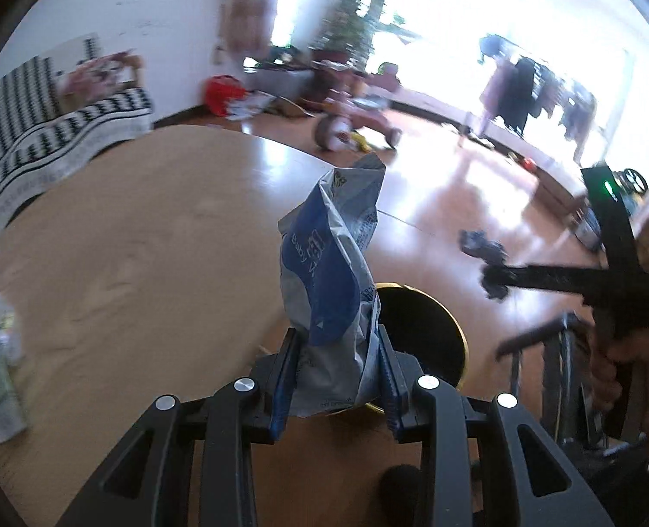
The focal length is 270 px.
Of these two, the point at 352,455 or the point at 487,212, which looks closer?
the point at 352,455

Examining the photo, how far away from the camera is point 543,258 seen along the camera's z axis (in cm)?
110.2

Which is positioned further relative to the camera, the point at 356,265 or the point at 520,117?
the point at 520,117

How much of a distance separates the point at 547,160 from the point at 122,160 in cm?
357.6

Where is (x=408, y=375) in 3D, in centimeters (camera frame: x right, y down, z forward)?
(2.8, 3.7, 8.0)

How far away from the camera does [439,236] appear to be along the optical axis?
1052 mm

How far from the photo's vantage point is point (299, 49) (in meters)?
2.00

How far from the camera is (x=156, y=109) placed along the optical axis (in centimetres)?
141.9

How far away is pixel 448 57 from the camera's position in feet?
6.56

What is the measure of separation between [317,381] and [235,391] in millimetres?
34

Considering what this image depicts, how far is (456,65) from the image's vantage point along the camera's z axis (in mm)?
2022

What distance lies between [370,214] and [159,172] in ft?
1.17

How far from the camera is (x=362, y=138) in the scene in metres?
1.55

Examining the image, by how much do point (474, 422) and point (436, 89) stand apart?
3302mm

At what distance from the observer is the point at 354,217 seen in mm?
111

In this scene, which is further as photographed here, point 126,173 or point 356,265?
point 126,173

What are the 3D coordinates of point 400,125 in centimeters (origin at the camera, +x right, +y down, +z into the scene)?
(70.1, -130.0, 218.3)

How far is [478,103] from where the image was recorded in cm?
199.5

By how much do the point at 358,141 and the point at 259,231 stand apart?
4.949 ft

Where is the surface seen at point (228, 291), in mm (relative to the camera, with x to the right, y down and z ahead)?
(-78, 22, 205)

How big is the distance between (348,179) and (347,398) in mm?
89

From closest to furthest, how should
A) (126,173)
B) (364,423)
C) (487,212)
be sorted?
(126,173)
(364,423)
(487,212)

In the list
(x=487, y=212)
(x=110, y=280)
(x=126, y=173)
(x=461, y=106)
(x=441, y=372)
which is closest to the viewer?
(x=110, y=280)
